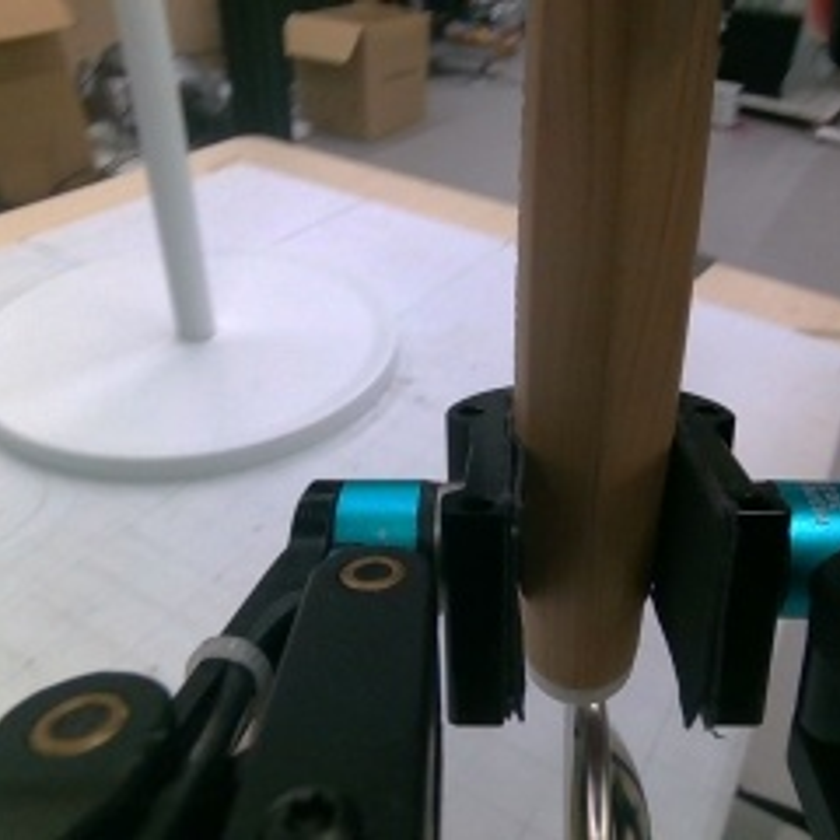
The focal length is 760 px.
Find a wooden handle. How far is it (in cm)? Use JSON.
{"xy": [621, 54], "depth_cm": 7.2}
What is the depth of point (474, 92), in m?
3.293
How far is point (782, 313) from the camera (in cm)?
51.0
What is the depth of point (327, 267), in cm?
47.0
